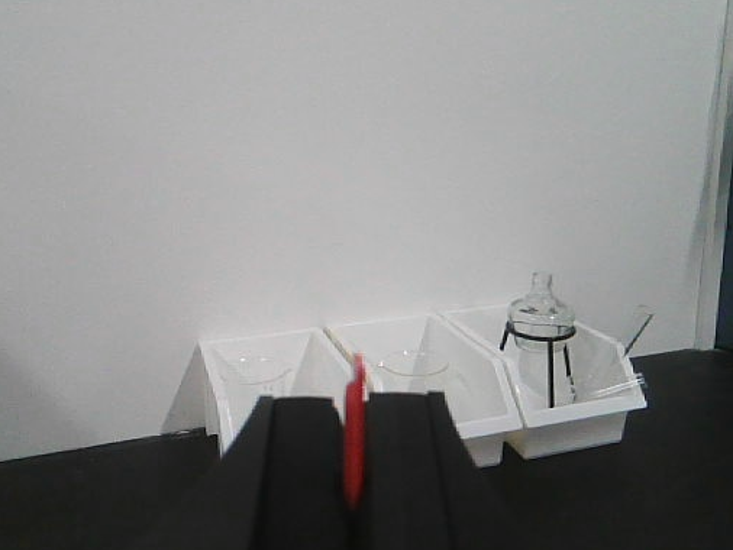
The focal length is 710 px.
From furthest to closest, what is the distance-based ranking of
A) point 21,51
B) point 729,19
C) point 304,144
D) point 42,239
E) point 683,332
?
point 683,332, point 729,19, point 304,144, point 42,239, point 21,51

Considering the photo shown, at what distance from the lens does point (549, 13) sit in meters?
0.915

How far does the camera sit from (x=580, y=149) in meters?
0.983

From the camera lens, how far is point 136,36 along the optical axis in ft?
2.494

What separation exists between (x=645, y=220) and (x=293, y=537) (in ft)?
3.455

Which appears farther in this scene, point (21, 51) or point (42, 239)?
point (42, 239)

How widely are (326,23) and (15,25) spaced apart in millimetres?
330

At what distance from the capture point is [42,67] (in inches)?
29.03

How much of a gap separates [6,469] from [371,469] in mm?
837

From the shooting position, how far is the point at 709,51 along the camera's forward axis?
101.1cm

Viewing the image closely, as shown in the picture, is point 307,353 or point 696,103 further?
point 696,103

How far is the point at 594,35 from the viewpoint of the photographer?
0.945m

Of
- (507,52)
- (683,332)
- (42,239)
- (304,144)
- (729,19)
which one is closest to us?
(42,239)

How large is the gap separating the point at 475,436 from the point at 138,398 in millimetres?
403

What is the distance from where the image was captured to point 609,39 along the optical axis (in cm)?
95.4

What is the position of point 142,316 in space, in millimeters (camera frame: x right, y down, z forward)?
(-264, 49, 838)

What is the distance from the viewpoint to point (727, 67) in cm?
101.4

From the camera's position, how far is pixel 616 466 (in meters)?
0.800

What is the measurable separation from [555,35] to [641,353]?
498 mm

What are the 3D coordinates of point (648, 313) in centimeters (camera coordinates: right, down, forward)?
(42.5, 5.8, 109.6)

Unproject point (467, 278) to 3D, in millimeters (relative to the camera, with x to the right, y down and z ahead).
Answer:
(137, 5, 976)

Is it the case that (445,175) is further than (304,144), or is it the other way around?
(445,175)

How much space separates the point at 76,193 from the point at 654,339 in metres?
0.850
